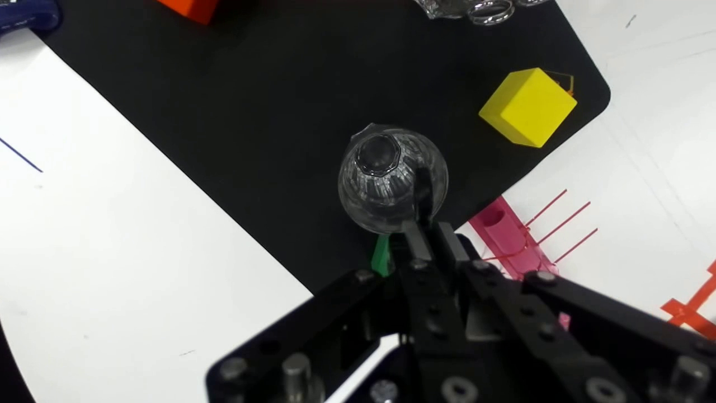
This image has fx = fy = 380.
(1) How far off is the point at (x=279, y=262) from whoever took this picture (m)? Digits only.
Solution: 0.420
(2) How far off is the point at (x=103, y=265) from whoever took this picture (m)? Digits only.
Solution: 0.414
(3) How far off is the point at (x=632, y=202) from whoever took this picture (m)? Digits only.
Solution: 0.417
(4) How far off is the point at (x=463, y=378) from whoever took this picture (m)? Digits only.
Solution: 0.073
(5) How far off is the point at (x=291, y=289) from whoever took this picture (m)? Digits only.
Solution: 0.430
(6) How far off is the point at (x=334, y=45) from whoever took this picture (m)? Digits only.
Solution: 0.355
